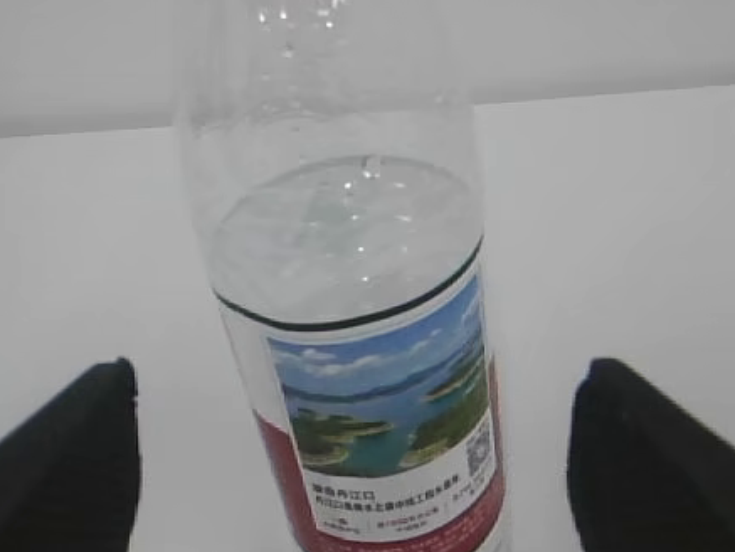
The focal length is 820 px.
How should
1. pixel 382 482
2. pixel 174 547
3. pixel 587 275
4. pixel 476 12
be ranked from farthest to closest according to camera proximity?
pixel 476 12, pixel 587 275, pixel 174 547, pixel 382 482

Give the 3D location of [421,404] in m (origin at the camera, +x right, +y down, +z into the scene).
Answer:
(0.012, 0.028, 0.182)

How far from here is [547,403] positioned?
1.007 feet

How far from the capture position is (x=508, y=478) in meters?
0.28

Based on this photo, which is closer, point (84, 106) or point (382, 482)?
point (382, 482)

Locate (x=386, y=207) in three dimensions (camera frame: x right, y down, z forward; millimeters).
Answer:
(4, -13, 157)

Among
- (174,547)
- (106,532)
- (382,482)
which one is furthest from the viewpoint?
(174,547)

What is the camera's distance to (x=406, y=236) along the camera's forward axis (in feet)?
0.53

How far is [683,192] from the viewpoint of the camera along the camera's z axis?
396mm

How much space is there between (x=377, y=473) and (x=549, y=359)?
0.489 feet

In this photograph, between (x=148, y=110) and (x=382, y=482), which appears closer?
(x=382, y=482)

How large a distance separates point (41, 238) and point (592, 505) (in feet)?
1.27

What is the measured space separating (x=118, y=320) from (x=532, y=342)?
184 millimetres

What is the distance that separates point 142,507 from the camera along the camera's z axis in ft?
0.97

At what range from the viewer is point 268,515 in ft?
0.94

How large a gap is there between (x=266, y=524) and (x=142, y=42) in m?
0.32

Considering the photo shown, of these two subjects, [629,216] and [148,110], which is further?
[148,110]

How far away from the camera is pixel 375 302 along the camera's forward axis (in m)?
0.16

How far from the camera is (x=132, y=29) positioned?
1.584 feet

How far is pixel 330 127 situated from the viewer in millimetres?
488

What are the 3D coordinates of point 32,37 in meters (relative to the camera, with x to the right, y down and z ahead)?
(-0.203, -0.144, 0.492)

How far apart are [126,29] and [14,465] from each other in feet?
1.45

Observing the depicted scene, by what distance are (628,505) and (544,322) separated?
242mm
